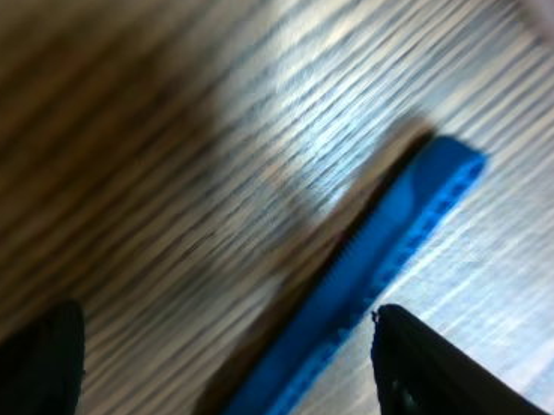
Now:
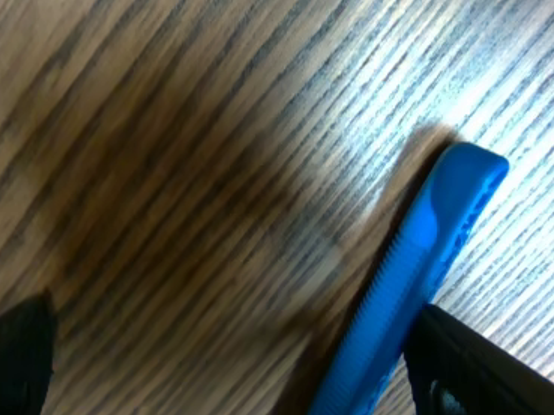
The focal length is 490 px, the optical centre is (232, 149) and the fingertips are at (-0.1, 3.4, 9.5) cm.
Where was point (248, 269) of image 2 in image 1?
[231, 224]
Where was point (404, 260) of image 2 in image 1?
[377, 232]
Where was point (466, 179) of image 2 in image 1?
[444, 168]
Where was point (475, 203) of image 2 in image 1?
[448, 191]
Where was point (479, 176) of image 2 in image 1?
[456, 167]
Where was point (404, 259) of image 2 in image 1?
[377, 230]
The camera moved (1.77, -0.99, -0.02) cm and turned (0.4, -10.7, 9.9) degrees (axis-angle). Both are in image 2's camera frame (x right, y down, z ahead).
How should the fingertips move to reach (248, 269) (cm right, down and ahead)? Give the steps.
Same point in image 1: (231, 224)
Lens distortion: small
With the camera's turn undone = (231, 224) rotated by (-0.4, 10.7, -9.9) degrees = (337, 220)
Disparity in x = 337 - 248 = 89 px
Pixels from centre = 337 - 232 = 105 px
Depth = (focal length * move right - pixels from centre * move ahead) / disparity = (490 * 1.77 - 105 * (-0.02)) / 89 = (867.3 - (-2.1)) / 89 = 869.4 / 89 = 9.8 cm
Right of the camera = (x - centre x) * depth / focal length = (248 - 232) * 9.8 / 490 = 0.3 cm
Down from the camera = (y - centre y) * depth / focal length = (269 - 149) * 9.8 / 490 = 2.4 cm
From the fingertips = (right, down, depth) - fingertips = (0.3, 2.4, 9.8) - (-0.1, 3.4, 9.5) = (0.4, -1.0, 0.3) cm
Would closing now pinch that exact spot? maybe
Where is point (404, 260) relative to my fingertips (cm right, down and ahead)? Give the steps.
Same point in image 1: (377, 232)
Lens distortion: small
With the camera's turn undone = (377, 232) rotated by (-0.4, 10.7, -9.9) degrees = (497, 206)
Disparity in x = 497 - 404 = 93 px
Pixels from centre = 497 - 232 = 265 px
Depth = (focal length * move right - pixels from centre * move ahead) / disparity = (490 * 1.77 - 265 * (-0.02)) / 93 = (867.3 - (-5.3)) / 93 = 872.6 / 93 = 9.4 cm
Right of the camera = (x - centre x) * depth / focal length = (404 - 232) * 9.4 / 490 = 3.3 cm
Down from the camera = (y - centre y) * depth / focal length = (260 - 149) * 9.4 / 490 = 2.1 cm
From the fingertips = (right, down, depth) - fingertips = (3.3, 2.1, 9.4) - (-0.1, 3.4, 9.5) = (3.4, -1.3, -0.1) cm
Would closing now pinch that exact spot? maybe
